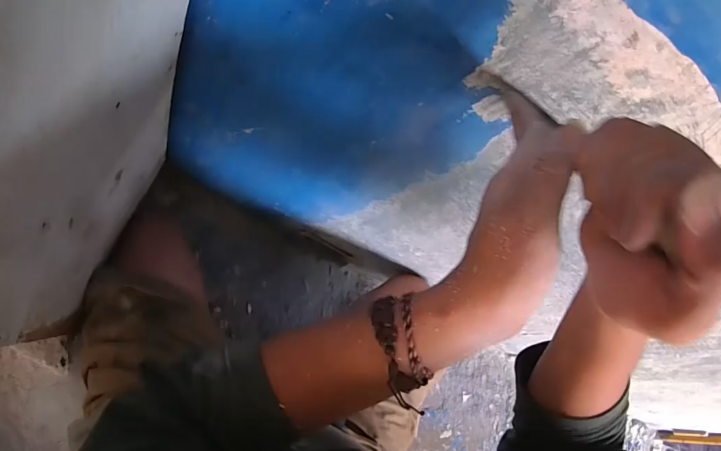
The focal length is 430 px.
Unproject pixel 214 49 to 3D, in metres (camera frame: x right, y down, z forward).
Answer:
(-0.148, -0.170, 0.375)

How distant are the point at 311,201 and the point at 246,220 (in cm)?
21.0

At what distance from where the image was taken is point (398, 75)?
1.068 feet

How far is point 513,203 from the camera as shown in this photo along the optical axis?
190 millimetres

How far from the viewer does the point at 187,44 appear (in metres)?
0.38

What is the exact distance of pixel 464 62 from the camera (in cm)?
28.6

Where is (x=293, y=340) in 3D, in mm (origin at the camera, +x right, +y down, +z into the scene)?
(-39, 63, 230)

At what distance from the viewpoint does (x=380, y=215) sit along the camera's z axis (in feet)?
1.80

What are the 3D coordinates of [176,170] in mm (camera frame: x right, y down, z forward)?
(-328, -98, 698)

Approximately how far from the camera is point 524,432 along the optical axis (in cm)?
28.4

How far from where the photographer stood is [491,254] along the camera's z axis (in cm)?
19.1

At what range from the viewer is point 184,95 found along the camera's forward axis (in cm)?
46.9

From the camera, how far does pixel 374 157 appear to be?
43.5 cm
